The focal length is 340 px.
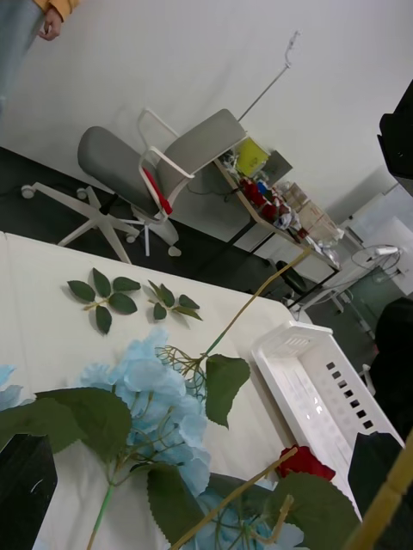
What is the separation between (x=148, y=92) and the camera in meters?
1.871

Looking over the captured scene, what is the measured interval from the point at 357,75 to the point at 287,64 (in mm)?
769

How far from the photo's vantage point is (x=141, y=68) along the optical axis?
1.760 meters

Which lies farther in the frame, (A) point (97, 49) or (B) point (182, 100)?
(B) point (182, 100)

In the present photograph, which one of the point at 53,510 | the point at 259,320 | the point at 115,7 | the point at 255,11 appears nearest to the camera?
the point at 53,510

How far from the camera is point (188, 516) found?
330mm

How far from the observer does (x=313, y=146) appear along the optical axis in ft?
8.899

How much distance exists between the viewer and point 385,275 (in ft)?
12.212

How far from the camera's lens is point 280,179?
2.895 m

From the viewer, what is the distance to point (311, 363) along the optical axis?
87.3 cm

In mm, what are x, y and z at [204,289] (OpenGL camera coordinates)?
(-1, -32, -785)

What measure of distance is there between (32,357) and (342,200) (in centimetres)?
362.2

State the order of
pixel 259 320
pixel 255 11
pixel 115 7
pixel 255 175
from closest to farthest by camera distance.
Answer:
1. pixel 259 320
2. pixel 115 7
3. pixel 255 11
4. pixel 255 175

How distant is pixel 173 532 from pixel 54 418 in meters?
0.185

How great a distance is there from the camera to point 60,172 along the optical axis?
80.70 inches

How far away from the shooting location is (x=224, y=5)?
66.40 inches

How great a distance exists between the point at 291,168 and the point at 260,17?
1091mm

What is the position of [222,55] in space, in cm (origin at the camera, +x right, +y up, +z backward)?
(9.9, 123.4, -187.1)

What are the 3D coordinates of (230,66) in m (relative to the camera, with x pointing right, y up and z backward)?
(0.147, 1.211, -1.935)

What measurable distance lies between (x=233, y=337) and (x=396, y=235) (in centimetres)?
346.7

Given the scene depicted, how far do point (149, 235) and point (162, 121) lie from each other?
2.677 feet

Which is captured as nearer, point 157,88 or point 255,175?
point 157,88
